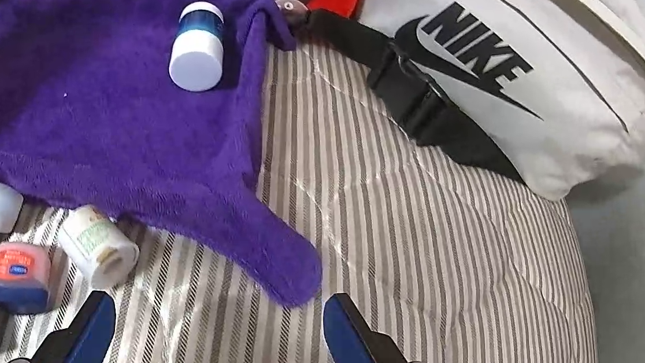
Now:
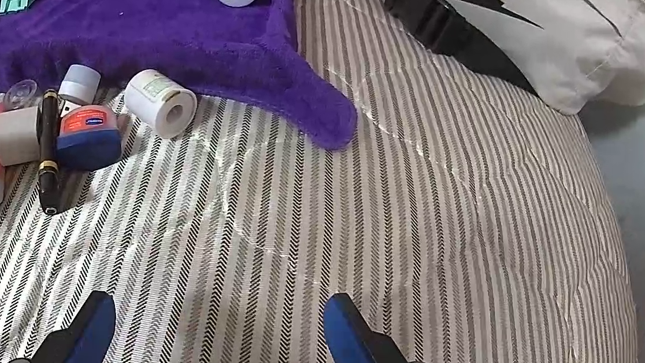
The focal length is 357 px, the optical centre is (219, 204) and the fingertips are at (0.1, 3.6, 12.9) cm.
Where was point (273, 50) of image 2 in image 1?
[228, 197]
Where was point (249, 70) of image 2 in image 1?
[199, 213]
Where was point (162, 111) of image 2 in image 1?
[98, 270]
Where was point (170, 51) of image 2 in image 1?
[109, 189]
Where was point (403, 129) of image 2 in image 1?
[374, 265]
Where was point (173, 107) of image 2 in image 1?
[111, 262]
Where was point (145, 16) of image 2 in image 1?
[93, 103]
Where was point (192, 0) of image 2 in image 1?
[146, 81]
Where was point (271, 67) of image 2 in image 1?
[225, 213]
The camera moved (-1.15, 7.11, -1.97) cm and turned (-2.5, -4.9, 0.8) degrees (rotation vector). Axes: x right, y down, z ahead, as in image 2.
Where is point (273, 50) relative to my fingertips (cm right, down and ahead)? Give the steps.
Match in image 1: (228, 197)
Lens distortion: too large to triangulate
Estimated depth ~ 17.6 cm
Right of the camera ~ 2.9 cm
Down from the camera ~ -8.2 cm
From the fingertips = (right, down, depth) - fingertips = (2.9, -8.2, 17.6) - (0.1, 3.6, 12.9) = (2.8, -11.8, 4.7) cm
Would the fingertips close on that exact spot? no
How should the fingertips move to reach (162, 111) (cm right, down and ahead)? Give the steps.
Match in image 1: (98, 270)
Lens distortion: small
Without the rotation = (98, 270) rotated by (2.5, 4.9, -0.8) degrees = (133, 254)
Disparity in y = 254 - 111 = 143 px
Pixels from centre = 254 - 204 = 50 px
Depth = (focal length * move down - pixels from centre * move ahead) / disparity = (357 * 7.11 - 50 * (-1.97)) / 143 = (2538.27 - (-98.5)) / 143 = 2636.77 / 143 = 18.4 cm
Right of the camera ~ -3.1 cm
Down from the camera ~ -5.0 cm
From the fingertips = (right, down, depth) - fingertips = (-3.1, -5.0, 18.4) - (0.1, 3.6, 12.9) = (-3.2, -8.6, 5.5) cm
Would the fingertips close on that exact spot? no
